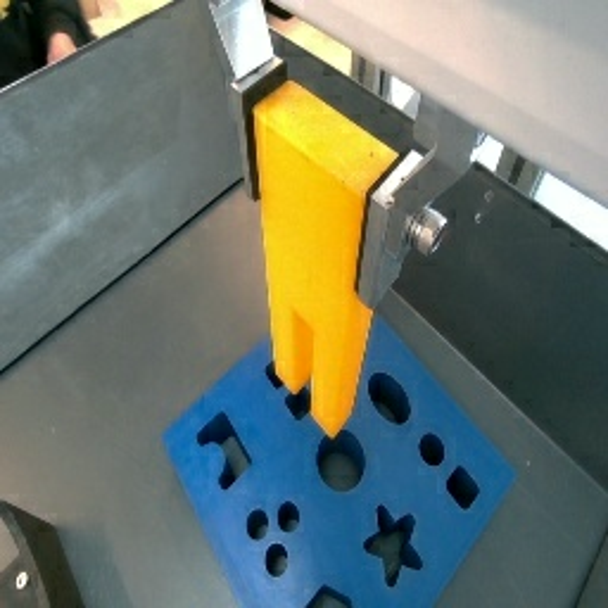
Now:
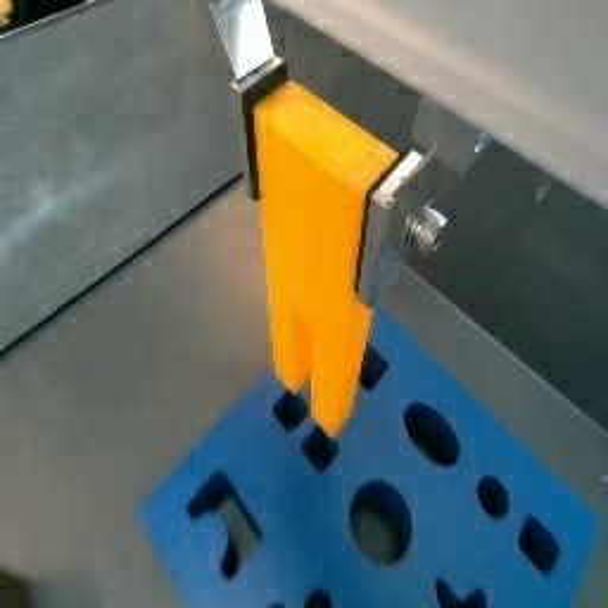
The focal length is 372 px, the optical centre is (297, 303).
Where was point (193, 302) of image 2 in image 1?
[187, 305]
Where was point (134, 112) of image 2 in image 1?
[137, 136]
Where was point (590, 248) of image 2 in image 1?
[516, 268]
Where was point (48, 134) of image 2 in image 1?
[64, 160]
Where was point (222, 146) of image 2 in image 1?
[216, 159]
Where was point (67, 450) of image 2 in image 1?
[84, 428]
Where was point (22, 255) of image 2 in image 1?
[46, 265]
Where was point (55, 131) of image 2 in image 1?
[70, 158]
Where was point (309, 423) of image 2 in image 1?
hidden
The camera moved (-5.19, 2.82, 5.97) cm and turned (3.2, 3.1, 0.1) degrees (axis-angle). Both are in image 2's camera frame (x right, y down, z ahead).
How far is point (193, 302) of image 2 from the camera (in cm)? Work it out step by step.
In image 1: (187, 305)
Lens distortion: small
Corrected for the turn = (187, 305) rotated by (-3.2, -3.1, -0.1) degrees = (165, 326)
Parallax in x = 165 - 193 = -28 px
Pixels from centre = 165 - 297 = -132 px
Depth = (focal length × move right - pixels from centre × move ahead) / parallax = (372 × (-5.19) - (-132) × 5.97) / (-28) = (-1930.68 - (-788.04)) / (-28) = -1142.64 / (-28) = 40.8 cm
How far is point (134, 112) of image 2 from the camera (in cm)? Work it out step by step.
In image 1: (137, 136)
Lens distortion: small, but non-square pixels can throw off triangulation
Depth ≈ 44.5 cm
